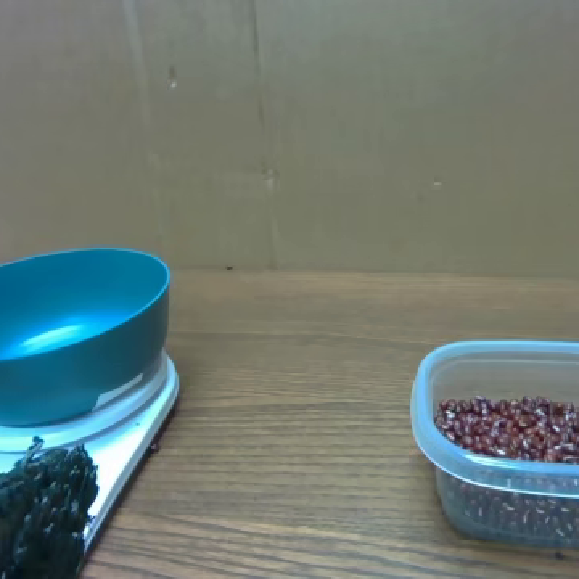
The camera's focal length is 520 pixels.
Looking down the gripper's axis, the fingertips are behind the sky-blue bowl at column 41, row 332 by 29.3 centimetres.
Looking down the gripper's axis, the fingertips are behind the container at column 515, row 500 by 11.7 centimetres.
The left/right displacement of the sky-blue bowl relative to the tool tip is 25.4 centimetres to the left.
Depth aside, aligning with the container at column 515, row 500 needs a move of 7.9 centimetres to the right and 12.9 centimetres down.
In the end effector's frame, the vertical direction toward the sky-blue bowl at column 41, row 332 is down.
